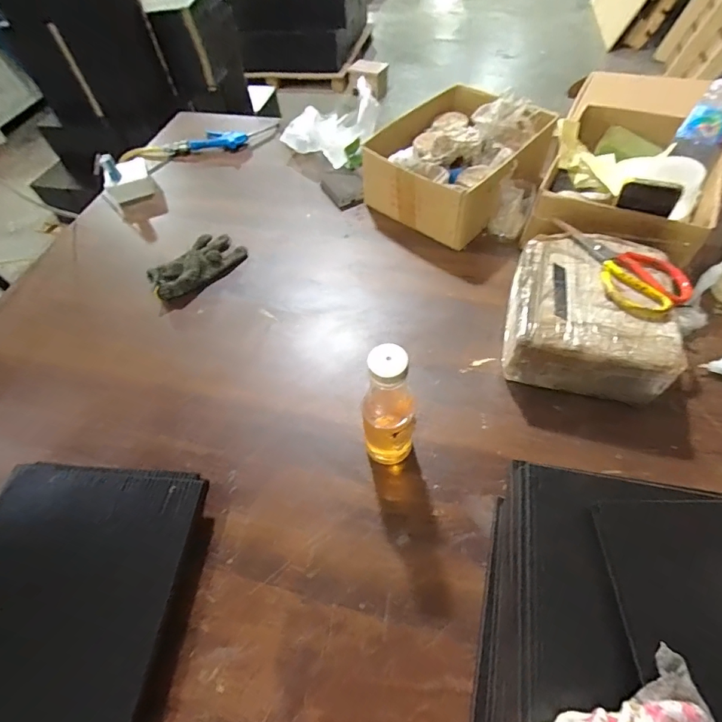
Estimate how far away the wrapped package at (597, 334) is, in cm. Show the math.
Opposite edges: (501, 357), (687, 357)
Physical size ≈ 27.6 cm
Size in pixels = 687 − 501 = 186 px
Focal length ≈ 400 px
Depth = focal length × physical size ÷ size in pixels = 400 × 27.6 ÷ 186 = 59.4 cm
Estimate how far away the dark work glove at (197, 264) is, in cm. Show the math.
Opposite edges: (159, 299), (241, 246)
Physical size ≈ 18.7 cm
Size in pixels = √((241 − 159)² + (299 − 246)²) = 98 px
Depth = focal length × physical size ÷ size in pixels = 400 × 18.7 ÷ 98 = 76.3 cm
